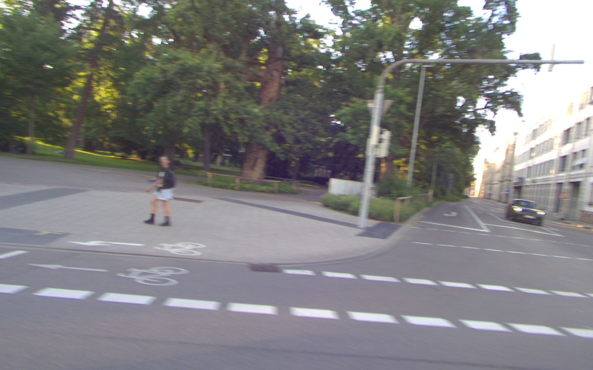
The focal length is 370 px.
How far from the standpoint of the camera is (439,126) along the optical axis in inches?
1149

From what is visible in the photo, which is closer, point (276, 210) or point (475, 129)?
point (276, 210)

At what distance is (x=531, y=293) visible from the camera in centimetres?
629

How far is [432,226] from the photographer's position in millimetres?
15267

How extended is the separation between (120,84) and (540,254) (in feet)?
102

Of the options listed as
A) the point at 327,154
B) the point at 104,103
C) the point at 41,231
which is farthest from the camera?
the point at 327,154

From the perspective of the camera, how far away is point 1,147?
35517mm

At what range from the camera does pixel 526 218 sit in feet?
73.2

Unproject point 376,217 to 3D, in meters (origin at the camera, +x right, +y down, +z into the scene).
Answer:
(3.19, 1.25, 14.62)

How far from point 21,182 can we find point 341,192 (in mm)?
13680

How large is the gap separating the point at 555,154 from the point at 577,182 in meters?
12.3

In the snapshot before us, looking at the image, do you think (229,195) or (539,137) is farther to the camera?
(539,137)

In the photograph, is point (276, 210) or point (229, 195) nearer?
point (276, 210)

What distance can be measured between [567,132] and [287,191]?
142ft

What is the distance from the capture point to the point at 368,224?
1346 centimetres

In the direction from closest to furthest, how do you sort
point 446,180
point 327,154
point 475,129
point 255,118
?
point 255,118
point 475,129
point 446,180
point 327,154

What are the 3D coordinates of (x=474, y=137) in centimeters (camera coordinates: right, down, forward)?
(1491, -384, 3059)

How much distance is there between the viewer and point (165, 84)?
21245mm

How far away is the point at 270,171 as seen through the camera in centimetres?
5224

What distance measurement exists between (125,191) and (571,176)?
48.2 meters

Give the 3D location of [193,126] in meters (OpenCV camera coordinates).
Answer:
(-4.92, -2.69, 18.29)

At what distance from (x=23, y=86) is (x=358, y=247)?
26.0 meters

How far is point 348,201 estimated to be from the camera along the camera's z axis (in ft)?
52.8
